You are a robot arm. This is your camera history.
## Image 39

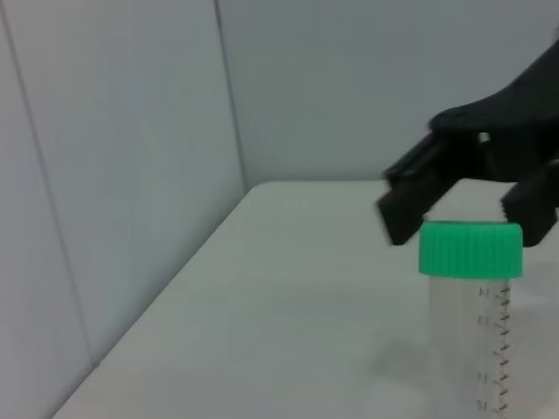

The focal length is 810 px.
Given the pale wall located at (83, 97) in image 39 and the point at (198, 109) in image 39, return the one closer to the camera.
the pale wall located at (83, 97) in image 39
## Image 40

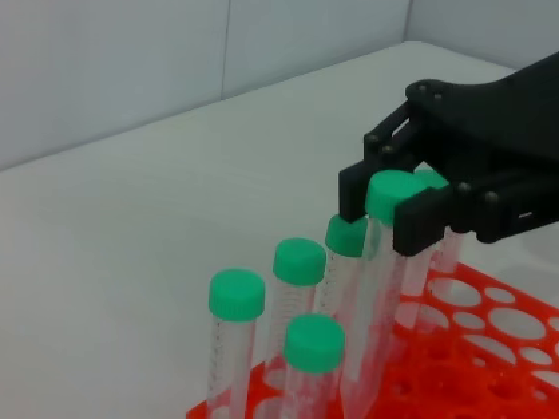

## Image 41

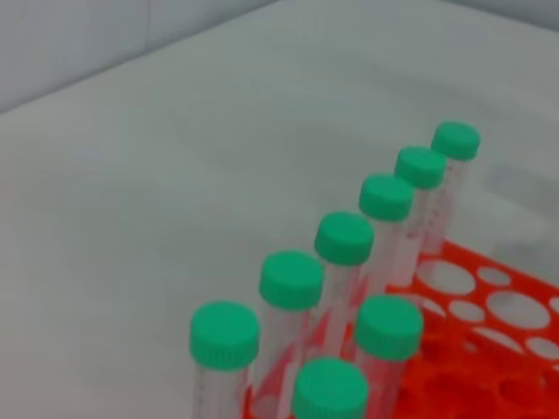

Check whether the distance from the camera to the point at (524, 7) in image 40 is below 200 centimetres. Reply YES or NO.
YES
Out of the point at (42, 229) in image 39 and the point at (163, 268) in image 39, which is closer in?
the point at (42, 229) in image 39
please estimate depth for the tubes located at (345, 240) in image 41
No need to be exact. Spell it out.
twenty-nine centimetres
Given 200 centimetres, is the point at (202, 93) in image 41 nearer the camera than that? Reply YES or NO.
YES
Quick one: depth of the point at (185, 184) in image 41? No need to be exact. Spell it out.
fifty-four centimetres
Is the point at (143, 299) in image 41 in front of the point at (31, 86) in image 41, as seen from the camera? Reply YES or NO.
YES
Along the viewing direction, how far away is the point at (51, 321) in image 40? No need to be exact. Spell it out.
forty-six centimetres
